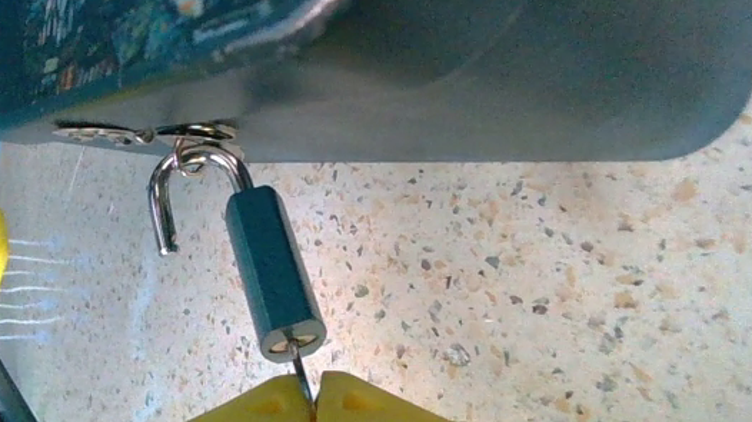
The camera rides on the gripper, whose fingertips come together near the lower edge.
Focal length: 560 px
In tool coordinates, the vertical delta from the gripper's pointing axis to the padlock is 1.7 cm up.
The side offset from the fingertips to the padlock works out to 0.4 cm to the left.
